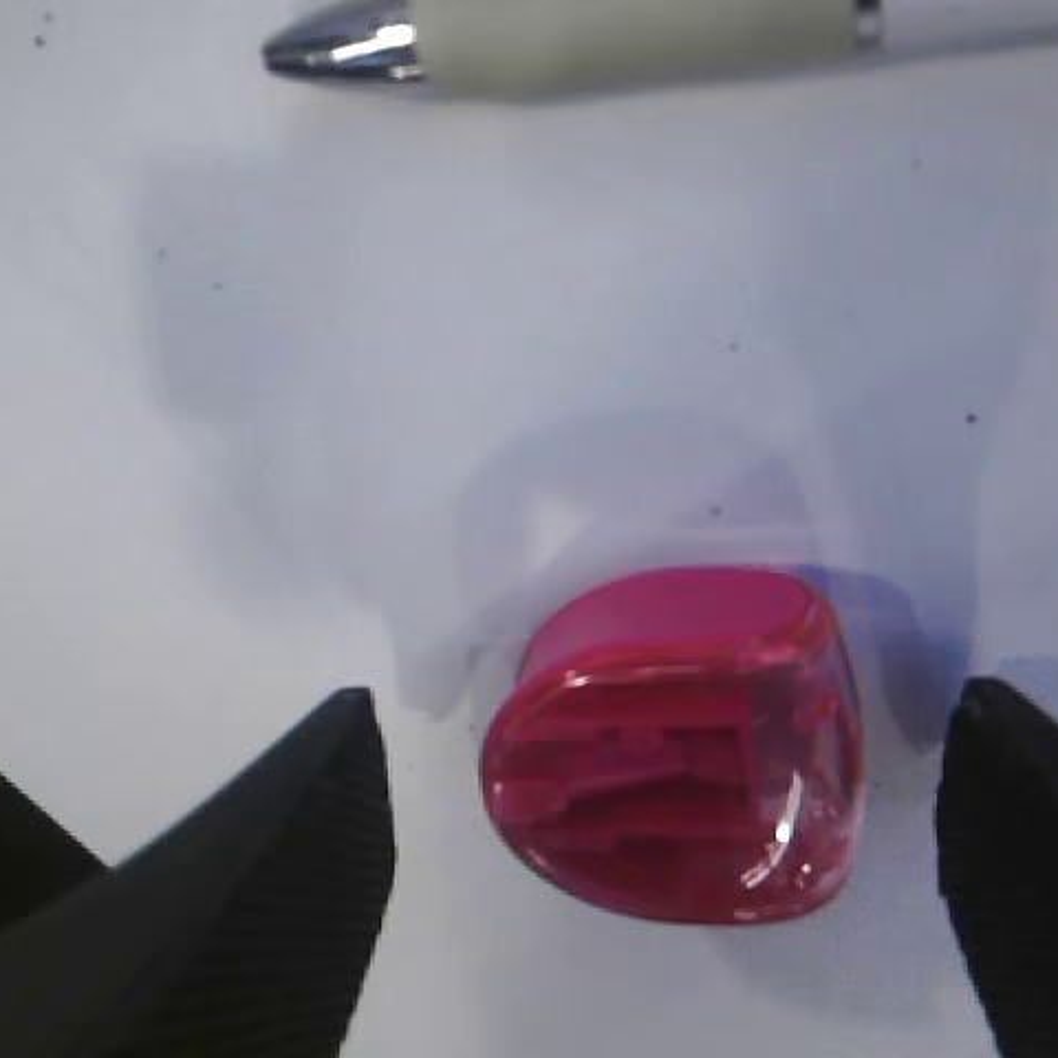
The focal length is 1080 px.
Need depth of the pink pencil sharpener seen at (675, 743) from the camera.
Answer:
11.3cm
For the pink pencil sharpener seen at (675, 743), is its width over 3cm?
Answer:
yes
